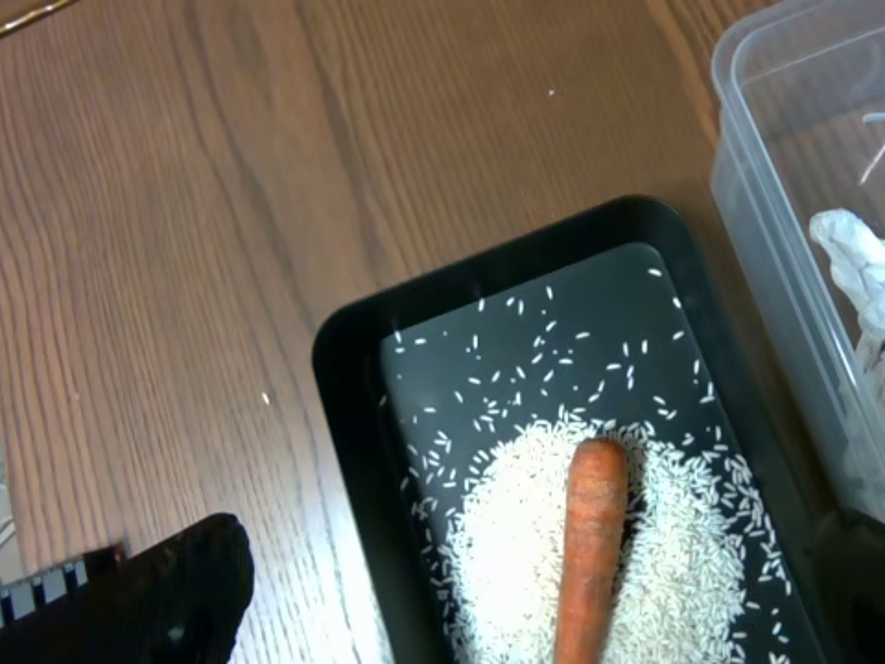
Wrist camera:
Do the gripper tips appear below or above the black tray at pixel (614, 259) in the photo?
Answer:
Below.
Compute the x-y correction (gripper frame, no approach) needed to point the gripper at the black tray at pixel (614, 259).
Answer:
Right: 0.046 meters; down: 0.029 meters.
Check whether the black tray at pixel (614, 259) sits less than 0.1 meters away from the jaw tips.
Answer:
Nope.
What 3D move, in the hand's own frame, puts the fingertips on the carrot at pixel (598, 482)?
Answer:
Right: 0.032 meters; down: 0.104 meters; forward: 0.139 meters.
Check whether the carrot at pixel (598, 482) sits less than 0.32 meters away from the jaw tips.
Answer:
Yep.
